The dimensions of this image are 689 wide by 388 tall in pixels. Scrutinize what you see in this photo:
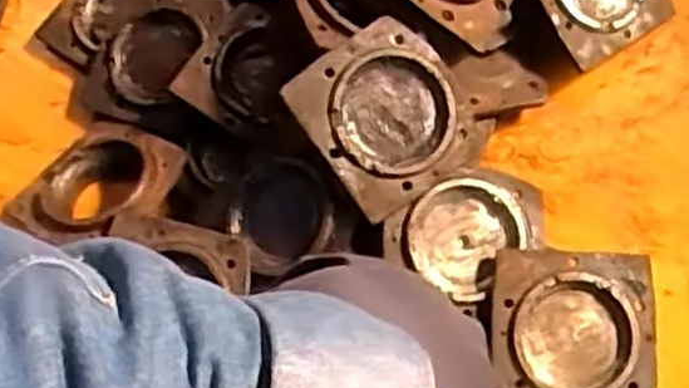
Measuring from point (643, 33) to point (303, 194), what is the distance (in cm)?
43.7

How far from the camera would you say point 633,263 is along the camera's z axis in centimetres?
84.4

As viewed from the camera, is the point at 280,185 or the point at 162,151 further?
the point at 162,151

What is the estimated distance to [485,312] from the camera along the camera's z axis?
849 mm

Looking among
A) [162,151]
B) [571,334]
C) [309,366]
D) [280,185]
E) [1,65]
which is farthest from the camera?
[1,65]

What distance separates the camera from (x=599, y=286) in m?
0.835

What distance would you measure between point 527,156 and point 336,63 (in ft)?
0.819

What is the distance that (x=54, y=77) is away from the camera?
3.919 feet

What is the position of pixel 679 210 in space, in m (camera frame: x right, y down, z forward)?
(0.351, 0.017, 0.911)

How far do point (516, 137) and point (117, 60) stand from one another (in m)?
0.498

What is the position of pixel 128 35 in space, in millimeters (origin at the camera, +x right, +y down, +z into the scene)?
(-279, -204, 1171)

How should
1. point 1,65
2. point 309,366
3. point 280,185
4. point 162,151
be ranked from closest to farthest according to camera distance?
point 309,366, point 280,185, point 162,151, point 1,65

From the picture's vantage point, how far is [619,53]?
0.994 m

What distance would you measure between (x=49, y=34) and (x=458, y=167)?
26.44 inches

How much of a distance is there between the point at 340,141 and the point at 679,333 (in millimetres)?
377

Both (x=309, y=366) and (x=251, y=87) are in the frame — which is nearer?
(x=309, y=366)

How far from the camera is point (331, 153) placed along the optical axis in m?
0.854

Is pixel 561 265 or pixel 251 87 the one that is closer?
pixel 561 265

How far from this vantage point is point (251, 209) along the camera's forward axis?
960mm

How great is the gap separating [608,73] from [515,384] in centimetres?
38.8

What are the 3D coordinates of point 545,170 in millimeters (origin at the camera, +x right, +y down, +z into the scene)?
(217, -26, 948)

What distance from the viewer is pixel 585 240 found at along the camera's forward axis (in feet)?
2.974

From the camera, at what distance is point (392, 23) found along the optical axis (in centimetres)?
91.2
